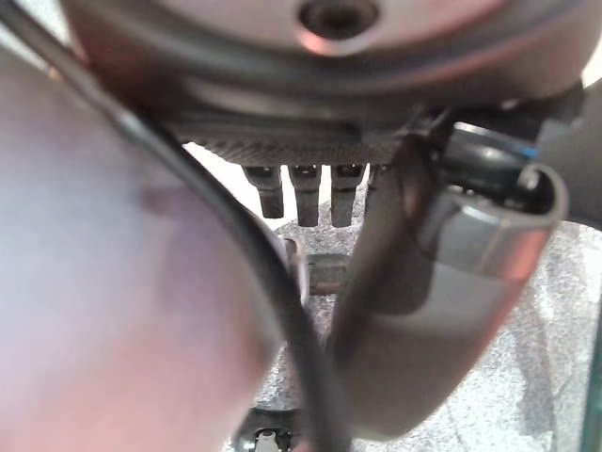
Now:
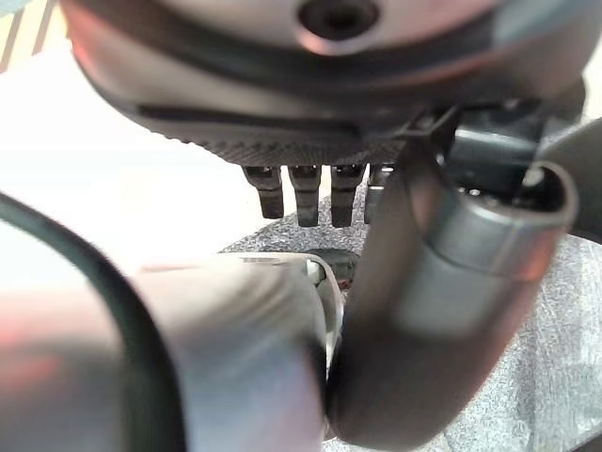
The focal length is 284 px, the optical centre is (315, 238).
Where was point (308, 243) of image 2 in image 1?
[304, 249]
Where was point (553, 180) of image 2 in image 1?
on the gripper
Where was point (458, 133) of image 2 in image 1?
moved
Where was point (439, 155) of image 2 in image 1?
on the gripper
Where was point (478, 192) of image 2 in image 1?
on the gripper
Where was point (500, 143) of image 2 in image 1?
moved
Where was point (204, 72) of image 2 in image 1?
on the gripper
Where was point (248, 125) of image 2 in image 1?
on the gripper
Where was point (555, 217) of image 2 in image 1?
on the gripper
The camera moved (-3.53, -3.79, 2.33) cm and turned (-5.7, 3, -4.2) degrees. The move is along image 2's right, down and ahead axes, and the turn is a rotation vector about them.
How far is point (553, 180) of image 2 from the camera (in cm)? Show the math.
In image 1: it moves with the camera, so can't triangulate
Depth by eye ≈ 6.2 cm
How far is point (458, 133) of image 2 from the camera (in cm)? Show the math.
In image 1: it moved, so can't triangulate
Depth by eye ≈ 5.6 cm
